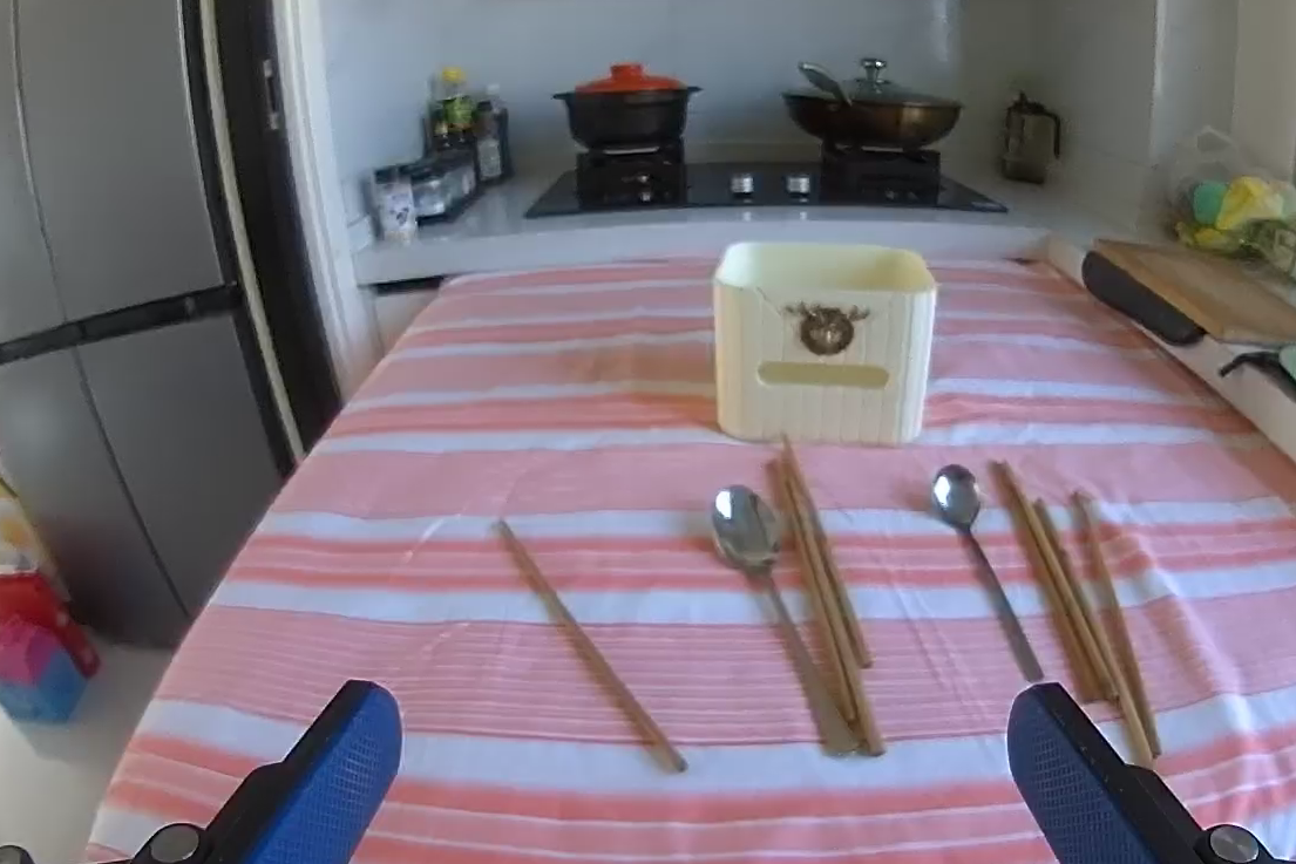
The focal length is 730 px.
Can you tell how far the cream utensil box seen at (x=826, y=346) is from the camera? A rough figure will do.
51cm.
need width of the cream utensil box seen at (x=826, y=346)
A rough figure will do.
16cm.
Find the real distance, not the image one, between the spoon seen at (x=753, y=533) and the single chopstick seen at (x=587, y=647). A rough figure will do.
13cm.
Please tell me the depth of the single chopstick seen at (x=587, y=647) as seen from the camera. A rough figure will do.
38cm.
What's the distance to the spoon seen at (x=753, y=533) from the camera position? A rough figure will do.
44cm.
